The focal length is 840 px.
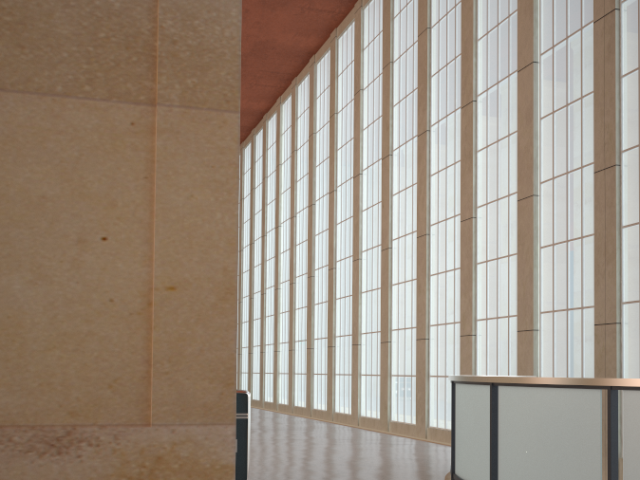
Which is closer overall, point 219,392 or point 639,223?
point 219,392

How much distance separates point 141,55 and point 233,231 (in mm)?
1276

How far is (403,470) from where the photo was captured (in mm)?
15077

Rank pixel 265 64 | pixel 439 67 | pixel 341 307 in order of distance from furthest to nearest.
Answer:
pixel 265 64 → pixel 341 307 → pixel 439 67

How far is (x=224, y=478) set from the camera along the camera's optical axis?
5.32 meters

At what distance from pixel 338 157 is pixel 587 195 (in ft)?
63.0

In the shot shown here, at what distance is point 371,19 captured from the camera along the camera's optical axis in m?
35.2

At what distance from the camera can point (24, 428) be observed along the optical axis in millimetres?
5005

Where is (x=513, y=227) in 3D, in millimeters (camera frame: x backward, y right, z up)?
(-23233, 5283, 334)

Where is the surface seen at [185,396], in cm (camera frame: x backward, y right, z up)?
(-532, -86, -100)

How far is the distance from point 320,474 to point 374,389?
18.1 metres

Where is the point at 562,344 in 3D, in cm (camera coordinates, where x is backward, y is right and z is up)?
(-2052, 595, -257)

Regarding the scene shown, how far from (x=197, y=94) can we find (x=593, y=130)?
627 inches

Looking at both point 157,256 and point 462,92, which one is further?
point 462,92

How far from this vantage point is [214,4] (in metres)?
5.77

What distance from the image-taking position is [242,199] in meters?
57.3

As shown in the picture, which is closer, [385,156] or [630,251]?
[630,251]

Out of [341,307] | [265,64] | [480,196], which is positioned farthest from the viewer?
[265,64]

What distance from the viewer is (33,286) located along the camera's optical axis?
518cm

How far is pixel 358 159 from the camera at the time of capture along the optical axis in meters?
35.3

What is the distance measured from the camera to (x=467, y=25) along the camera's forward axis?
26.5 m

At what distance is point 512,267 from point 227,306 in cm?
1856

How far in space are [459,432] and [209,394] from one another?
26.8 ft
